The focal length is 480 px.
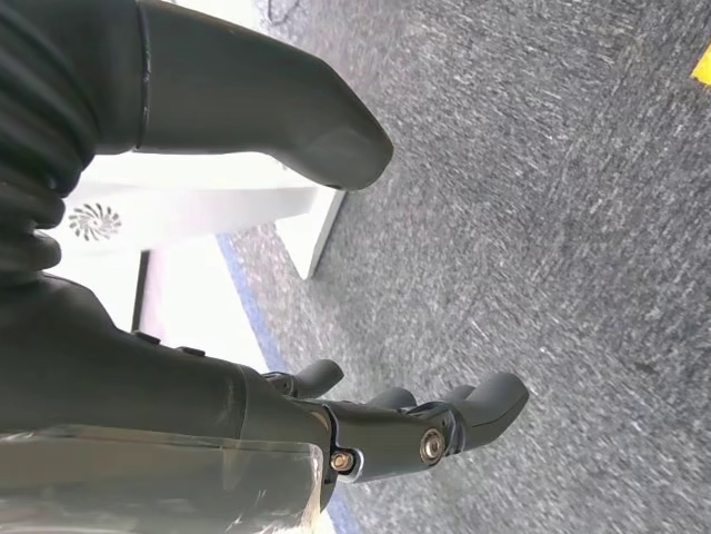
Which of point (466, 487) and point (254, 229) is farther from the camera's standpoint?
point (254, 229)

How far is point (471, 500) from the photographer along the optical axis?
60.8 centimetres

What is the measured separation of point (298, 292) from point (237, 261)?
0.341 m

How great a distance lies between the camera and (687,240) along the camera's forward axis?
1.311 feet

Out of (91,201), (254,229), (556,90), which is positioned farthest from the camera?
(254,229)

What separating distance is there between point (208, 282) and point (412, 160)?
0.892 m

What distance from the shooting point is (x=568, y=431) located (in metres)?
0.497

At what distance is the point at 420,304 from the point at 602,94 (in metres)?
0.360

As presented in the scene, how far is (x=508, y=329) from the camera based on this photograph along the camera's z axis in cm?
56.4

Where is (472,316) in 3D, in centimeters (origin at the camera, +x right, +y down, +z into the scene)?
(15.3, 6.4, 61.1)

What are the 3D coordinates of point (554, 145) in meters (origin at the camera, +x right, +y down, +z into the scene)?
(0.219, -0.133, 0.509)

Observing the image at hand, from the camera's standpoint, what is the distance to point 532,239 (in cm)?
53.6

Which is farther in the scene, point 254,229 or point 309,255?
point 254,229

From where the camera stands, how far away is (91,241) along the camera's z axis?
771mm

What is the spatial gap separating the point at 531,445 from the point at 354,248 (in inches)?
16.97

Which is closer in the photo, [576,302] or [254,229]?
[576,302]

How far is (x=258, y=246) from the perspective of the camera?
3.803 ft

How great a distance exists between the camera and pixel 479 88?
0.598 m

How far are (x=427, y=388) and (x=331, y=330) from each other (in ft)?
0.877

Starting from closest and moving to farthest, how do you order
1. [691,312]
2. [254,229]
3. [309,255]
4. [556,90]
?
[691,312] → [556,90] → [309,255] → [254,229]

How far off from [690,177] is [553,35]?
0.219 m

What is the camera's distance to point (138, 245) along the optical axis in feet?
2.660

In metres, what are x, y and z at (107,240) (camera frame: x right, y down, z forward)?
(-0.389, -0.041, 0.781)
